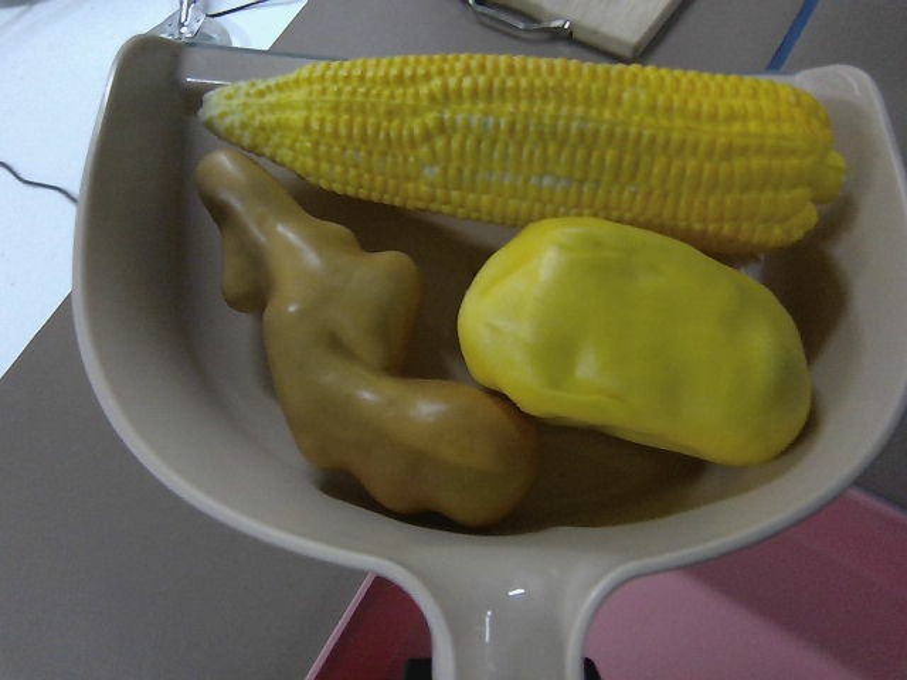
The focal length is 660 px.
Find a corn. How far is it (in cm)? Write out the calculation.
Position in the image: (716, 162)
Opposite edges: (202, 108), (841, 175)
Apparent size = sqrt((841 - 202)^2 + (175 - 108)^2) = 643 px
Physical size: about 17.6 cm
Distance = focal length * physical size / apparent size = 660 * 17.6 / 643 = 18.1 cm
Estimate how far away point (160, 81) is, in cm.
20.6
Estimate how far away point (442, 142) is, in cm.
17.1
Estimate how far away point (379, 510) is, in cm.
16.4
